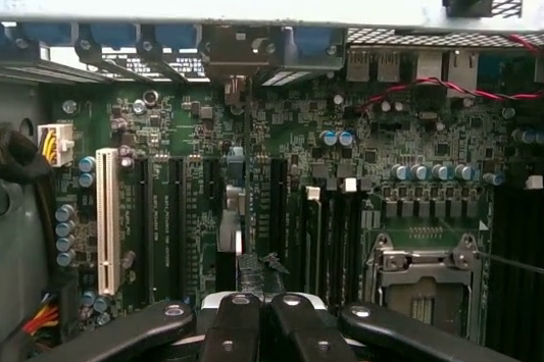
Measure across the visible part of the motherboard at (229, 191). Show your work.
Actual span ≈ 27.2 cm
Edge pixels: (56, 188), (492, 197)
Span in pixels = √((492 - 56)² + (197 - 188)²) = 436 px
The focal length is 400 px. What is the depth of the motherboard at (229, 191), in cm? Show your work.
Distance = focal length × actual span / span in pixels = 400 × 27.2 / 436 = 25.0 cm
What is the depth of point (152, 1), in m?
0.092
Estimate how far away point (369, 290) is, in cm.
25.0
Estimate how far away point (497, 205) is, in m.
0.254
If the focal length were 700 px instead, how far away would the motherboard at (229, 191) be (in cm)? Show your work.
Distance = focal length × actual span / span in pixels = 700 × 27.2 / 436 = 43.7 cm
